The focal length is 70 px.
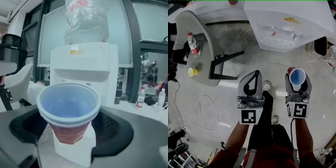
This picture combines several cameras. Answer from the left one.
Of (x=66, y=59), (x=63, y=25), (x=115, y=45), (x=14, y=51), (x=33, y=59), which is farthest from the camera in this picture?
(x=33, y=59)

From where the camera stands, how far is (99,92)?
28.9 cm

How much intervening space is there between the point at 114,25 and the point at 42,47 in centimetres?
133.0

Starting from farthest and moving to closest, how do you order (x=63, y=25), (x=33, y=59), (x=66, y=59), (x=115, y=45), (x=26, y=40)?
(x=26, y=40), (x=33, y=59), (x=63, y=25), (x=66, y=59), (x=115, y=45)

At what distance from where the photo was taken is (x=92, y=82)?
0.291 m

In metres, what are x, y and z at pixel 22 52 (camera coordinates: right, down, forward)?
(-0.802, -0.387, 0.622)

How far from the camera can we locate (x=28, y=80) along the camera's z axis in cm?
42.2

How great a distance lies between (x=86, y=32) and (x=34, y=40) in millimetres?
1753

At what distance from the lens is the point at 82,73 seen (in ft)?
0.959

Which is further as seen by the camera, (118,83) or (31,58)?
(31,58)

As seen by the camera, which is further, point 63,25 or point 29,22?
point 29,22

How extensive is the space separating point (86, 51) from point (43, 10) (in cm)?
189.2

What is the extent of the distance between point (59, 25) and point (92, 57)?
123.2cm

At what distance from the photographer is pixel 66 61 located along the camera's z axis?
0.269 m

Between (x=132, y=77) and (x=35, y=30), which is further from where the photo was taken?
(x=35, y=30)

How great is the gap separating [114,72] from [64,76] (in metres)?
0.212

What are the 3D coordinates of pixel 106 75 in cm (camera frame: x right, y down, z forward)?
(8.3, -2.8, 25.6)

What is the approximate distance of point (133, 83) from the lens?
2.358ft

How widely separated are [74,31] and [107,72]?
10.01 inches

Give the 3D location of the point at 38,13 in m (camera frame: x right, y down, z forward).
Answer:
(-1.213, -1.991, 1.048)

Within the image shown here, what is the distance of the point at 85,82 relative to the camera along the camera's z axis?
0.300 metres

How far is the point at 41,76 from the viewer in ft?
4.307

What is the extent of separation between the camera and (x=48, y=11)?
0.959 meters
